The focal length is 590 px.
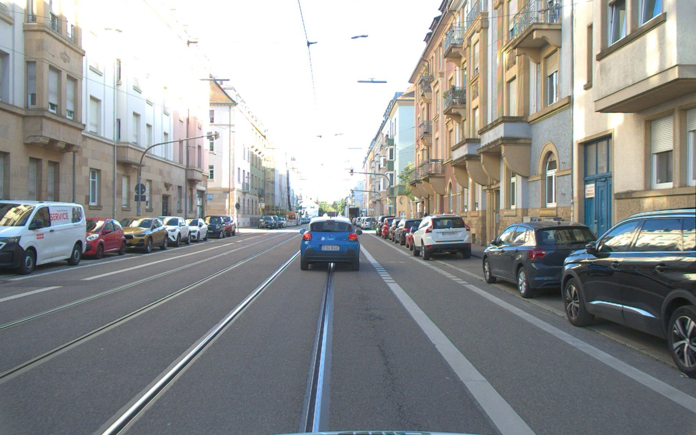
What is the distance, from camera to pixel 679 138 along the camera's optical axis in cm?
1294

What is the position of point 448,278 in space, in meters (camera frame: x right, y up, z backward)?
(2.44, -1.58, -15.06)

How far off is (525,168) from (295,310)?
15593 mm

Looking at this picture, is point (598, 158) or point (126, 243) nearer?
point (598, 158)

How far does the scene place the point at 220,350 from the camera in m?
6.75

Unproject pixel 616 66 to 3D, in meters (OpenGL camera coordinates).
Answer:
(6.14, 3.29, -13.69)

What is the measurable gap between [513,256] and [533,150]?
11225mm

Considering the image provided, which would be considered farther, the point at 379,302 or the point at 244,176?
the point at 244,176

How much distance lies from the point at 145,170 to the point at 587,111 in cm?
2876

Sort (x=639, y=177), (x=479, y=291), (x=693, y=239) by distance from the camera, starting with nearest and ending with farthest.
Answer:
(x=693, y=239) < (x=479, y=291) < (x=639, y=177)

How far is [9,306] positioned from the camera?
33.2ft

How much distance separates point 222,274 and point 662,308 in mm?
11265

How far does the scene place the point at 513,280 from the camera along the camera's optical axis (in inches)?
496

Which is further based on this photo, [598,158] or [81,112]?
[81,112]

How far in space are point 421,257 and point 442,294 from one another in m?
12.2

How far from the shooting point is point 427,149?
48.2 meters

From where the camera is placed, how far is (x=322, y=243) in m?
15.9

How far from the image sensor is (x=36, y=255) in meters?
16.5

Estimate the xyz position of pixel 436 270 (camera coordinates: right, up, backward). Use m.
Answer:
(2.49, -1.61, -17.49)

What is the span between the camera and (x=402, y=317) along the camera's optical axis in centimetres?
896

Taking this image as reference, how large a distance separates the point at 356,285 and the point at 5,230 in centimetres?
973

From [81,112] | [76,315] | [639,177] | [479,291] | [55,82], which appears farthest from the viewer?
[81,112]

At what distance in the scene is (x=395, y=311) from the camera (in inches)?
376
